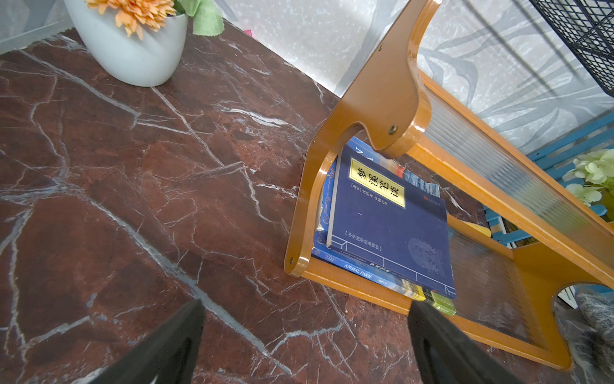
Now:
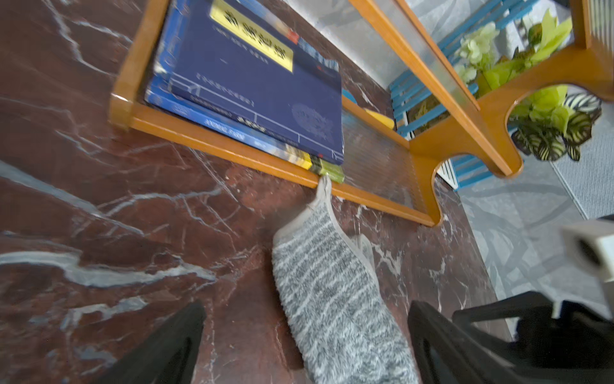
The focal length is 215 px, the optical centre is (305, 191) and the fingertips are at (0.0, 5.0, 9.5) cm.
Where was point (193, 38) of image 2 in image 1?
[340, 199]
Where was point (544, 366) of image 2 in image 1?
out of view
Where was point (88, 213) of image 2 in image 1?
[260, 352]
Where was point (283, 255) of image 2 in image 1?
out of view
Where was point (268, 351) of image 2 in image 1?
out of view
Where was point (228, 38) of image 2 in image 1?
[360, 191]
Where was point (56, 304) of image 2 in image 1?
out of view
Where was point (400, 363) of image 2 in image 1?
out of view
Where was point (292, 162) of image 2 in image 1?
[407, 296]
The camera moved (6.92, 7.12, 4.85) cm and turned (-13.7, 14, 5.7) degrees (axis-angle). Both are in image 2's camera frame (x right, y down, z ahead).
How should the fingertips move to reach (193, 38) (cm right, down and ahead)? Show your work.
Match in image 1: (340, 199)
Lens distortion: small, but non-square pixels can throw off triangulation
Estimated depth ≈ 17.9 cm
Right of the camera ≈ -9.4 cm
Down from the camera ≈ -11.9 cm
Offset = (right, down, depth) − fingertips = (-9.4, -11.9, 17.9) − (0.0, 5.0, 9.5) = (-9.4, -16.9, 8.4) cm
Is that point where the fingertips would close? no
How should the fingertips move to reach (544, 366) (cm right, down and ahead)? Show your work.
Match in image 1: out of view, so can't triangulate
Estimated depth ≈ 18.5 cm
Right of the camera ≈ 20.6 cm
Down from the camera ≈ 14.2 cm
Offset = (right, down, depth) − fingertips = (20.6, 14.2, 18.5) − (0.0, 5.0, 9.5) = (20.6, 9.2, 9.0) cm
Is that point where the fingertips would close? no
